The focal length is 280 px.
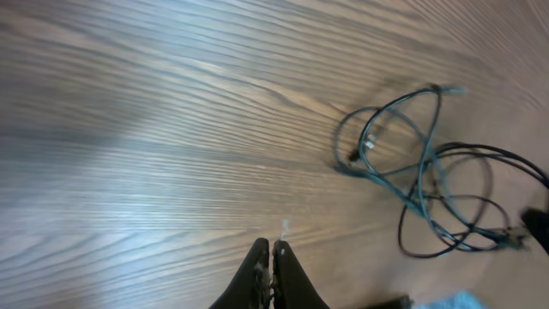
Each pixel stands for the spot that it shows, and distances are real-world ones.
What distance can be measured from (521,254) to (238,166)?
3.098 ft

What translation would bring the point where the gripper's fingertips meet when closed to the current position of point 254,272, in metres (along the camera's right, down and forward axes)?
(-0.004, -0.005, -0.027)

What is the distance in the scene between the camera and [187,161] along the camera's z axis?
25.1 centimetres

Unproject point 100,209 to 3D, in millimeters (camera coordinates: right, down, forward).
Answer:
(-147, 46, 233)

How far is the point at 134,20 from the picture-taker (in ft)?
0.625

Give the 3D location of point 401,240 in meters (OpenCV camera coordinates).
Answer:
(0.233, 0.158, 0.511)

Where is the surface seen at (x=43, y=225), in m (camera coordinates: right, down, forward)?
(-0.182, 0.055, 0.217)

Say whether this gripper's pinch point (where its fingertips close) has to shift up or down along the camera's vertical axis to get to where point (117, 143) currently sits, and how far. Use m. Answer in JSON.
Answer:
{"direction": "up", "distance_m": 0.043}

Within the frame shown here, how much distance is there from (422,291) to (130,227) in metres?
0.699

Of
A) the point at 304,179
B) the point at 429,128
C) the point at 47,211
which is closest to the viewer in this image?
the point at 47,211

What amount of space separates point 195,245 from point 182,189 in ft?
0.239

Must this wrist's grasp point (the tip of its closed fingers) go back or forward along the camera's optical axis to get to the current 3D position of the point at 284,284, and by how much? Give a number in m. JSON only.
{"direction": "back", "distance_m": 0.032}

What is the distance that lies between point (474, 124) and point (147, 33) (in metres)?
0.503

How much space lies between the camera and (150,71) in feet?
0.682

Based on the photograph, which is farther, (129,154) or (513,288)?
(513,288)

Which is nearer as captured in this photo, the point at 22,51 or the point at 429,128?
the point at 22,51

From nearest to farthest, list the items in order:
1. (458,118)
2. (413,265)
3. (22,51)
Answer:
(22,51)
(458,118)
(413,265)

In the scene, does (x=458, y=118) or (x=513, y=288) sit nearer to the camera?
(x=458, y=118)

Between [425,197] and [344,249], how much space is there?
18.1 cm

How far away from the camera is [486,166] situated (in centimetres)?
55.5

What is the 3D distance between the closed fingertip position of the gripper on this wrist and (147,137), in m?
0.174

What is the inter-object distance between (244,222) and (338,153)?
0.455 ft

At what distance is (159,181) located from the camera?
9.72 inches

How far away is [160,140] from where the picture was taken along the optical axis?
9.15 inches

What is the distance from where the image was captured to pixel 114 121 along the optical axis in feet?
0.691

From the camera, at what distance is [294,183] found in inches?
12.79

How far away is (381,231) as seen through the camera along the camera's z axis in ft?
1.514
